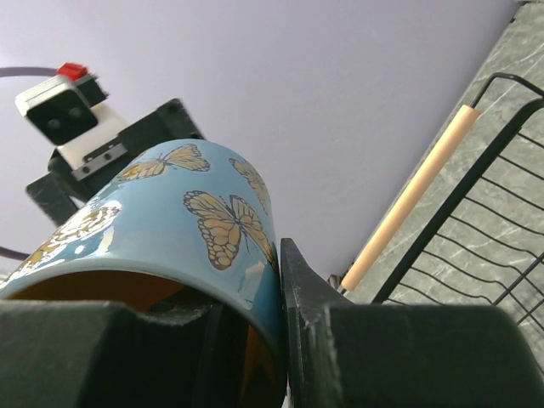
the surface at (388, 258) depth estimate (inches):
27.6
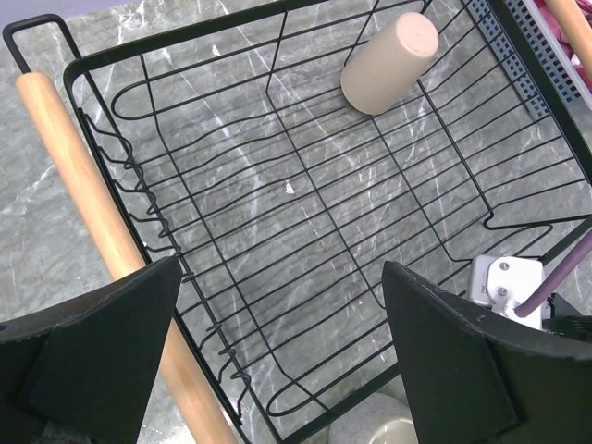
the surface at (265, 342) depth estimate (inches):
15.6
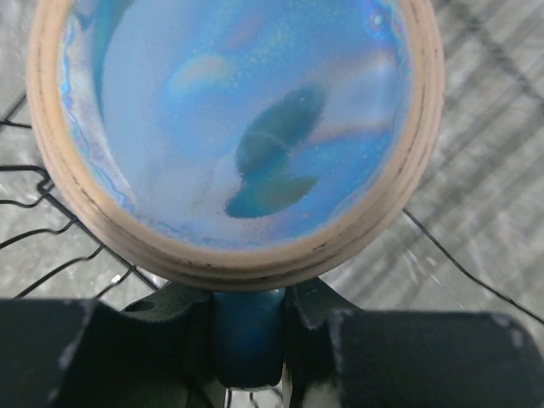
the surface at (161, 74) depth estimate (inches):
2.7
